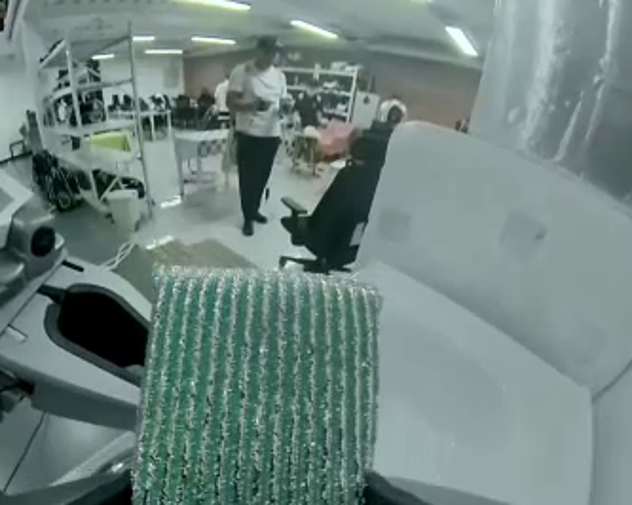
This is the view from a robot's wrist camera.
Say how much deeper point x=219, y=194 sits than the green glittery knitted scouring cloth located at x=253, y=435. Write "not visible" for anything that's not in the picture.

3.41 m

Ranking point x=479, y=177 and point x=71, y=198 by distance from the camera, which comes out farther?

point x=71, y=198

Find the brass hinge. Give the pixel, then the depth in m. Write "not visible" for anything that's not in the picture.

not visible

